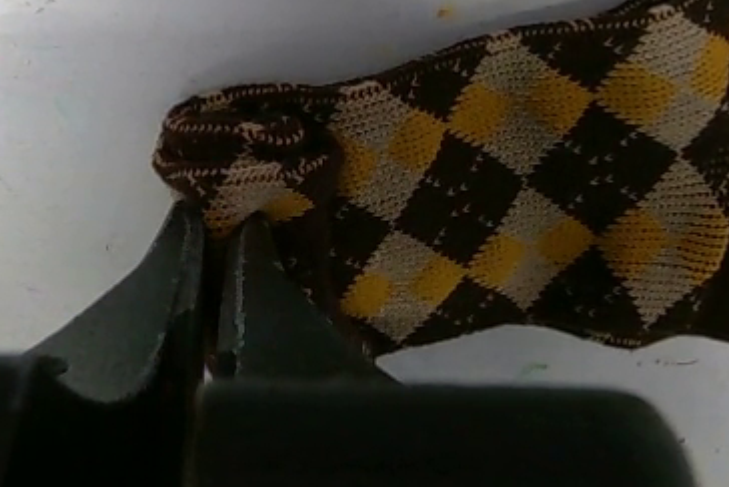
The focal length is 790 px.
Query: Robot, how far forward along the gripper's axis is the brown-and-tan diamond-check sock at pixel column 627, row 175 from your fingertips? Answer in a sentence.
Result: For the fingertips to be even with the brown-and-tan diamond-check sock at pixel column 627, row 175, the arm must advance 0.017 meters.
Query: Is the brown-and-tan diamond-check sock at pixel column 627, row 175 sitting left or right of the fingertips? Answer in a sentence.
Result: Compared with the jaws, the brown-and-tan diamond-check sock at pixel column 627, row 175 is off to the right.
